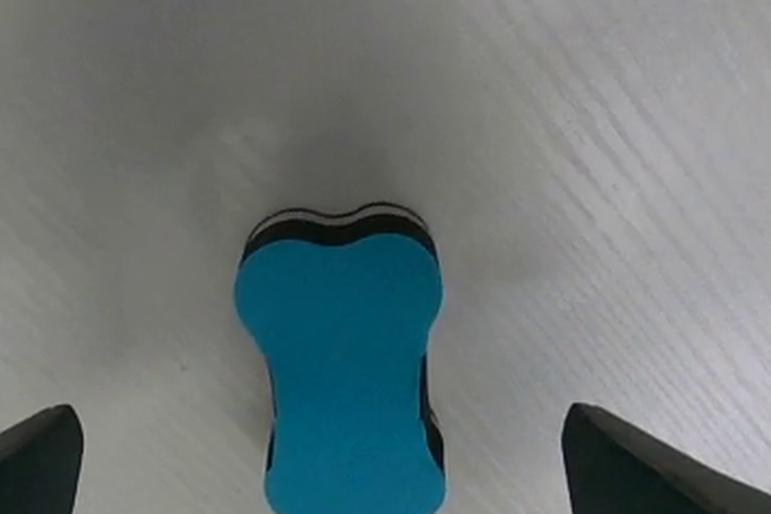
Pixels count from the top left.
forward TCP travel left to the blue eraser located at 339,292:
2.6 centimetres
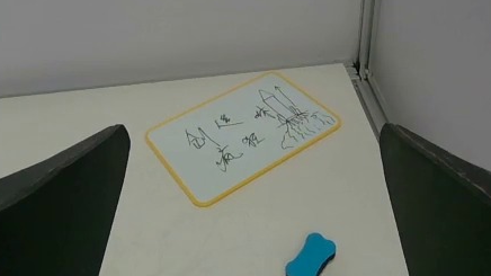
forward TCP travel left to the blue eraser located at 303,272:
8.2 centimetres
